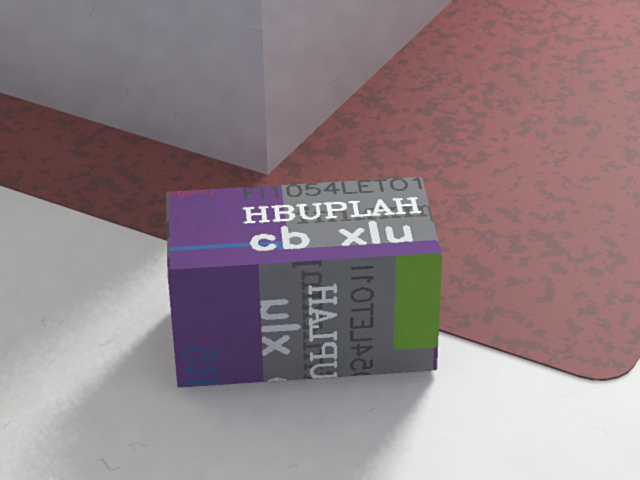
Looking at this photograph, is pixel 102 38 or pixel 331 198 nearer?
pixel 331 198

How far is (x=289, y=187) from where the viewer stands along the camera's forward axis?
0.469 metres

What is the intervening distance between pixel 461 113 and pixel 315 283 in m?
0.169

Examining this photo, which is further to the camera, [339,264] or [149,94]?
[149,94]

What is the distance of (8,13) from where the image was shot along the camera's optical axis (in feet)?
1.902

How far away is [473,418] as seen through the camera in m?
0.451

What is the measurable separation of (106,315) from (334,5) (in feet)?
0.499

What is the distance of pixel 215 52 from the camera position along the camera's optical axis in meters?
0.537

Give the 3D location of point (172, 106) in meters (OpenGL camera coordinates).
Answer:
(-0.054, 0.049, -0.562)

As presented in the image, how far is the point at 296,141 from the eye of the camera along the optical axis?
56.9 cm

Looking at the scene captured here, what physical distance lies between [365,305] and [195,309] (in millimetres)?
50

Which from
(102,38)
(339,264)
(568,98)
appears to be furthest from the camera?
(568,98)

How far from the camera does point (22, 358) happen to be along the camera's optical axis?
1.560 ft

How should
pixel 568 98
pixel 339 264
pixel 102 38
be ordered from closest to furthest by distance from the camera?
pixel 339 264 < pixel 102 38 < pixel 568 98

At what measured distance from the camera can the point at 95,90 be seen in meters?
0.578

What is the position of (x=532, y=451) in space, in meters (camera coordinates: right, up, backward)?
(0.061, -0.061, -0.440)

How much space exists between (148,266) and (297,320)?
8.3cm

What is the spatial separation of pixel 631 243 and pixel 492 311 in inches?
2.46

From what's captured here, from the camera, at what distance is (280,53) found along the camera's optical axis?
0.538 meters

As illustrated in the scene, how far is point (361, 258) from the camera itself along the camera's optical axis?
439 millimetres

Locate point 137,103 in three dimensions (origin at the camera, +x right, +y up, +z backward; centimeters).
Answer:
(-6.8, 5.1, -57.0)

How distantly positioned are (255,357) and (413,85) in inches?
7.38
